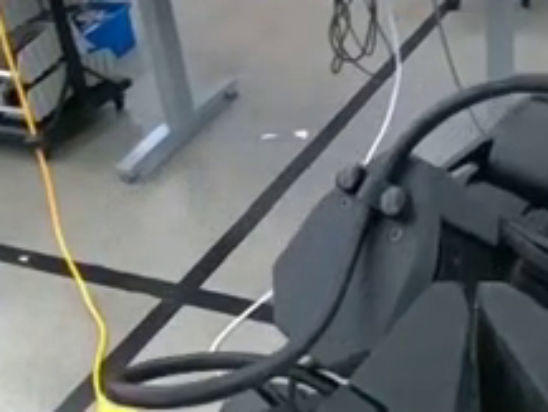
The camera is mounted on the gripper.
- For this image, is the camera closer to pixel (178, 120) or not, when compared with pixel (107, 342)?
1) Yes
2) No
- 2)
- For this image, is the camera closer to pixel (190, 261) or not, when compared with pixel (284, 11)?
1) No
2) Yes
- 2)
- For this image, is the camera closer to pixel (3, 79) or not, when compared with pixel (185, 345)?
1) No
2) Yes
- 1)
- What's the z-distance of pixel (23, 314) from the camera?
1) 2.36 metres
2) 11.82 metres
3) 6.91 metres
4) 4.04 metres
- 1)
